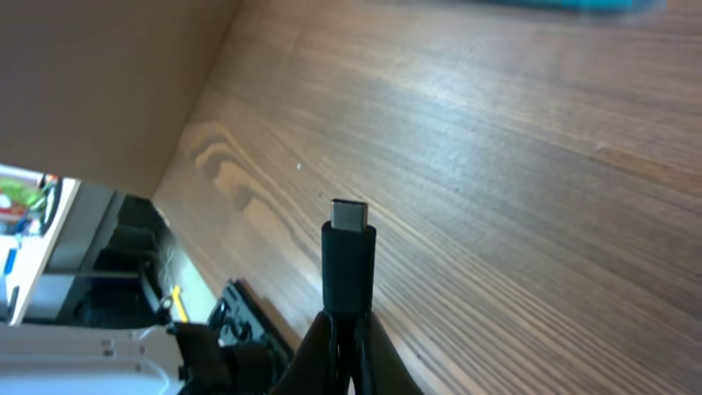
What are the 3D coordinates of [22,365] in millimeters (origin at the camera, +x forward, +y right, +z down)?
(234, -216, 112)

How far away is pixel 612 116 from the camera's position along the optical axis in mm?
297

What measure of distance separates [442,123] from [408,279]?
17.5 centimetres

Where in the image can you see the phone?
(593,4)

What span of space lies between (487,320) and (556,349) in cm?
5.7

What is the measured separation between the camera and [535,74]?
0.344 metres

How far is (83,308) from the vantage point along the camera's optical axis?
8.060 feet

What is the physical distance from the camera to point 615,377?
0.260m

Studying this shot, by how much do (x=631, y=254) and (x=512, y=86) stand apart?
184 millimetres

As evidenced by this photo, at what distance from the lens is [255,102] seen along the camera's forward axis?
0.637 m

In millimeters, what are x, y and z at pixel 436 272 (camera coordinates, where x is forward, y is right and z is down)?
(362, 90, 78)

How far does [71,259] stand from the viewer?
2.409 m

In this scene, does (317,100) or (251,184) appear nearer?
(317,100)

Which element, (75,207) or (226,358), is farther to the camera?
(75,207)

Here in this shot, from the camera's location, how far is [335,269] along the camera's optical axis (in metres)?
0.086

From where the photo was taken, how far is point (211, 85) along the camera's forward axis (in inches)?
29.88

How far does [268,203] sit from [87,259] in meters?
2.601

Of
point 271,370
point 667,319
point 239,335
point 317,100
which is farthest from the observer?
point 317,100
